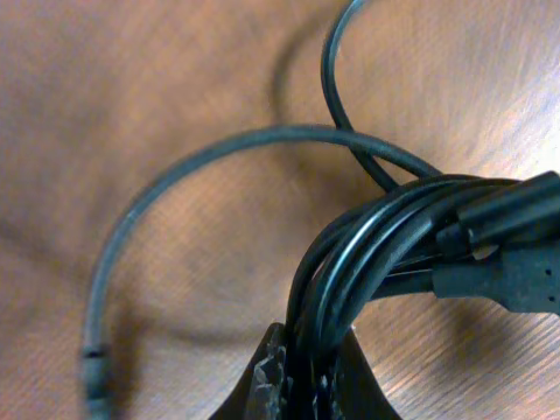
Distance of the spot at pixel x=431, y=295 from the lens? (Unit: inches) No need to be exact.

4 inches

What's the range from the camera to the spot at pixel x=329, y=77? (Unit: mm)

111 millimetres

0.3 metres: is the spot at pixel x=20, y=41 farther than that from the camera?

No

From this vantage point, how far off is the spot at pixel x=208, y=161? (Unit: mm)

122 millimetres

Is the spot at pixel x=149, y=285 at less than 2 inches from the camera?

No

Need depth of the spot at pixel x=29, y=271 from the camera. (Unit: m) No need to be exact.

0.14 metres

